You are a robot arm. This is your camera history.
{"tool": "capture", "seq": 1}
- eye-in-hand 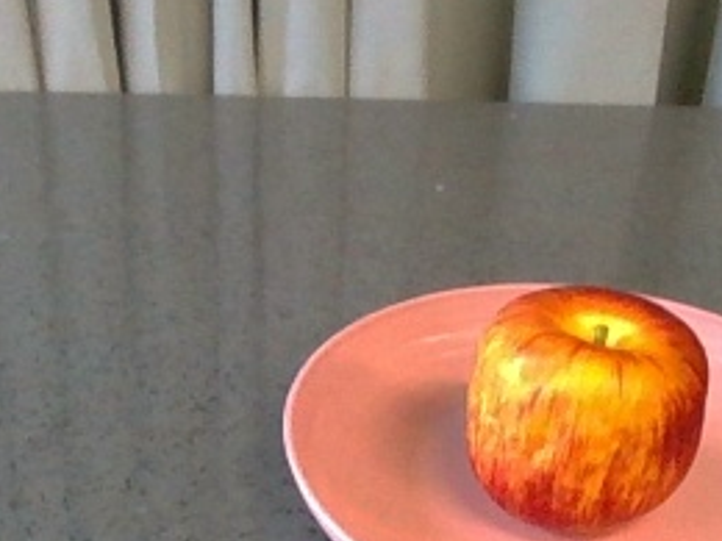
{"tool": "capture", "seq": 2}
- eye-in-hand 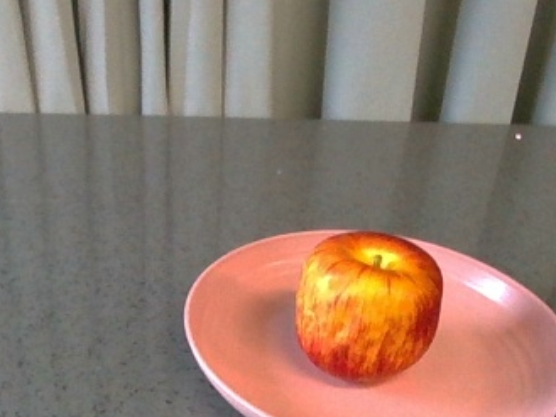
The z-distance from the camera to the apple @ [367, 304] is twelve inches.
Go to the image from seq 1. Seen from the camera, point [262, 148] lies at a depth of twenty-six inches.
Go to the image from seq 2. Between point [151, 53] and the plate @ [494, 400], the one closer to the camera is the plate @ [494, 400].
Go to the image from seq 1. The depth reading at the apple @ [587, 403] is twelve inches.
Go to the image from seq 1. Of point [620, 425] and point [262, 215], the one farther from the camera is point [262, 215].
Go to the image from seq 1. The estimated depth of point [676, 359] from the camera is twelve inches.
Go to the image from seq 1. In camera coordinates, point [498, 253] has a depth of twenty-one inches.
